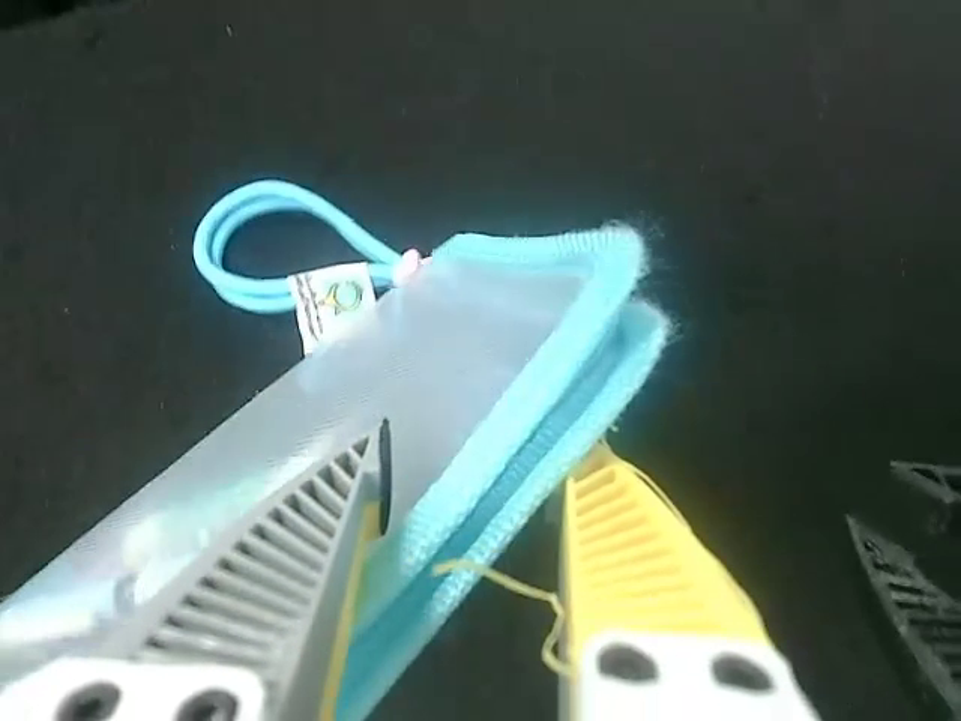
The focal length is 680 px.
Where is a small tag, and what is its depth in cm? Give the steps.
Location: (334, 301)
Edges: (296, 315), (374, 298)
Apparent size = sqrt((374 - 296)^2 + (315 - 298)^2) = 80 px
Physical size ≈ 3.2 cm
Distance = focal length * physical size / apparent size = 680 * 3.2 / 80 = 27.2 cm
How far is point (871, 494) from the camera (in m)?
0.243
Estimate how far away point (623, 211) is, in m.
0.299
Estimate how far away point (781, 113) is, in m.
0.326
